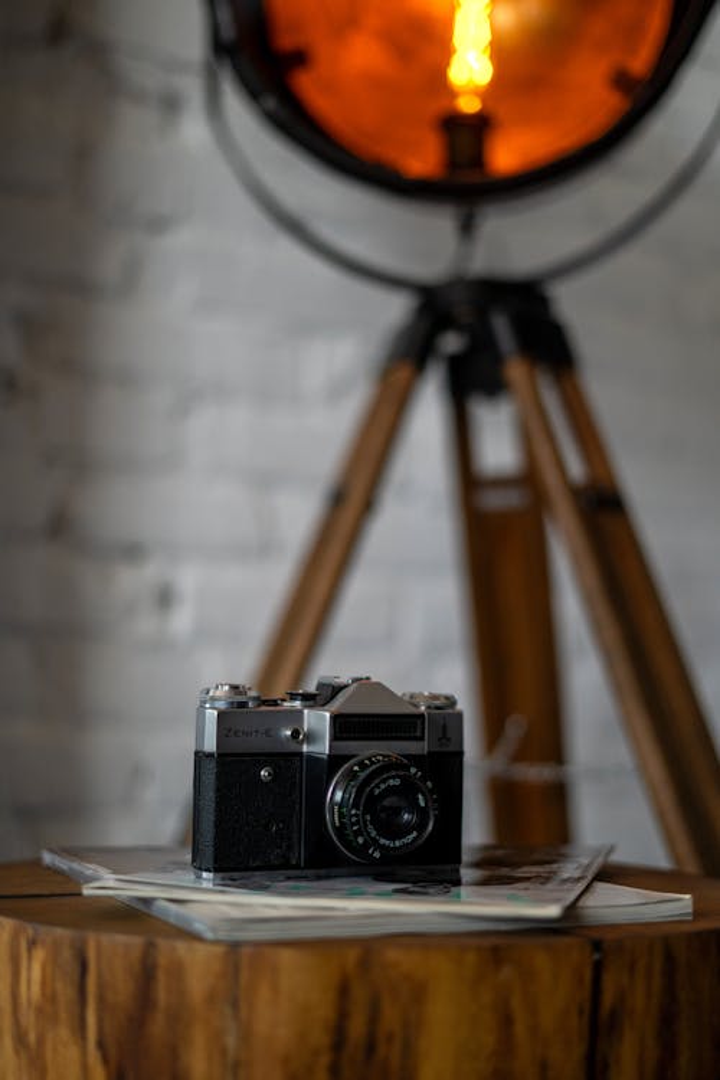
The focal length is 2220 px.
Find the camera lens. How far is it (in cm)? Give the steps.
Pixel: (379, 808)
Edge pixels: (343, 850), (414, 766)
Apparent size = √((414 − 343)² + (850 − 766)²) = 110 px
True size ≈ 5.8 cm
Depth = focal length × true size / apparent size = 2220 × 5.8 / 110 = 117.1 cm
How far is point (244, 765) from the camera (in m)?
1.172
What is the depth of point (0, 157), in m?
1.711
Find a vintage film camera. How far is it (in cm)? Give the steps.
Pixel: (326, 779)
Edge pixels: (196, 782), (461, 776)
Apparent size = √((461 − 196)² + (782 − 776)²) = 265 px
True size ≈ 14.1 cm
Depth = focal length × true size / apparent size = 2220 × 14.1 / 265 = 118.1 cm
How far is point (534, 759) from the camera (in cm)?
165.7
